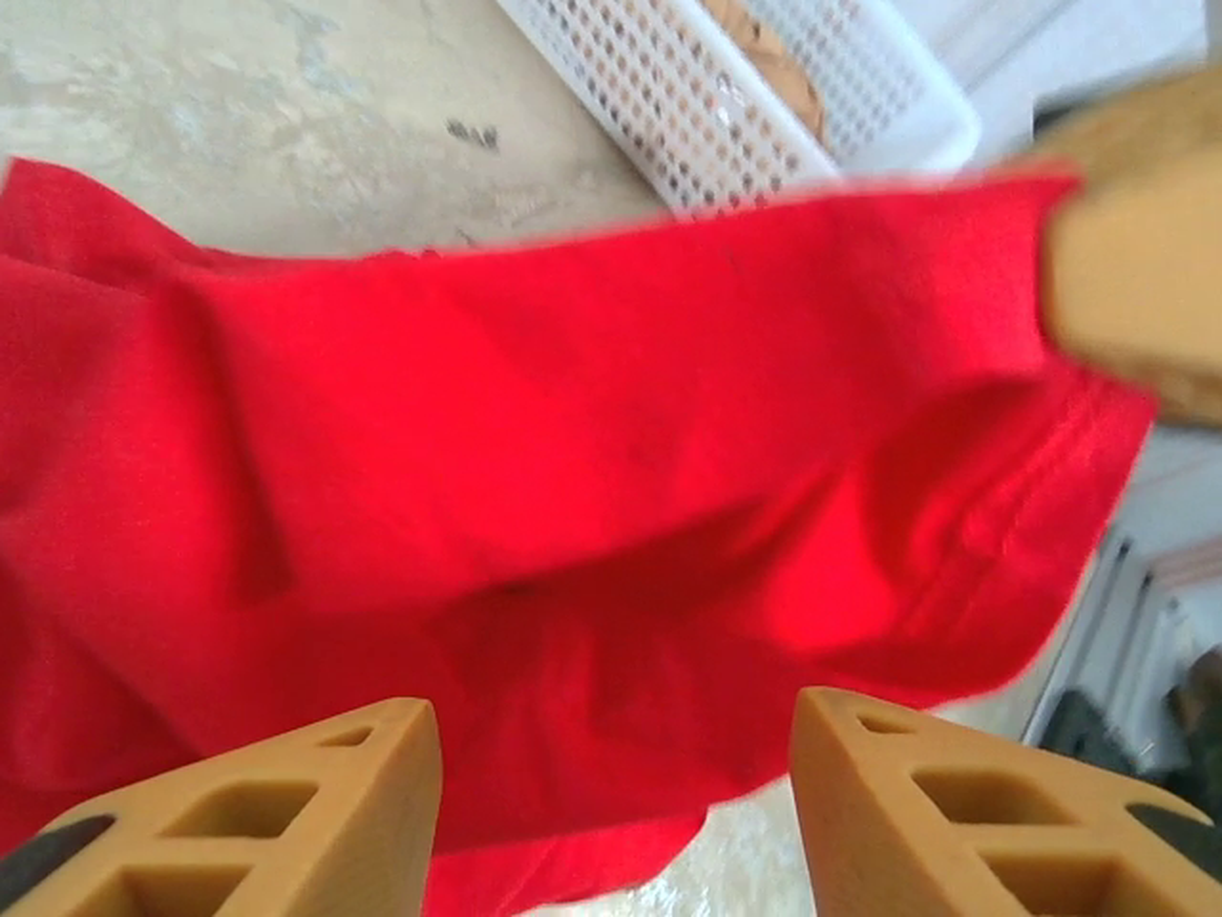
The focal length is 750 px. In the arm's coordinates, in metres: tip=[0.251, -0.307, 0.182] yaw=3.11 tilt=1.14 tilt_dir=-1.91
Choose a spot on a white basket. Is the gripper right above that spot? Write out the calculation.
White basket: pixel (655, 67)
Spot straight below the gripper: (476, 775)
Offset right in the picture ≈ 0.082 m
Offset up in the picture ≈ 0.360 m
Picture right, in the arm's axes = (cos(yaw), sin(yaw)) = (cos(3.11), sin(3.11)) = (-1.000, 0.032)
Picture up, in the arm's axes = (-sin(yaw), cos(yaw)) = (-0.032, -1.000)
Move = offset right × picture right + offset up × picture up = 0.082 × (-1.000, 0.032) + 0.360 × (-0.032, -1.000) = (-0.094, -0.357) m
Target = tip + move = (0.251, -0.307) + (-0.094, -0.357) = (0.157, -0.664) m
Distance to move = √((-0.094)² + (-0.357)²) = 0.369 m
Lined up (within 0.02 m)? 0.369 ≥ 0.02, so no
